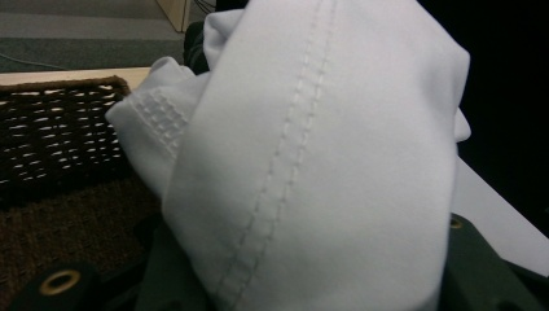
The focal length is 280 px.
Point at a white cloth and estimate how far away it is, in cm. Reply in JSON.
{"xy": [311, 161], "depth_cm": 6.0}
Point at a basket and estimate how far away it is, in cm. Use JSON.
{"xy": [51, 130], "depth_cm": 23.4}
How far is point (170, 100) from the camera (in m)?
0.078
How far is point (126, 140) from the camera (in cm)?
8.0
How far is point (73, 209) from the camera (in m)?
0.268
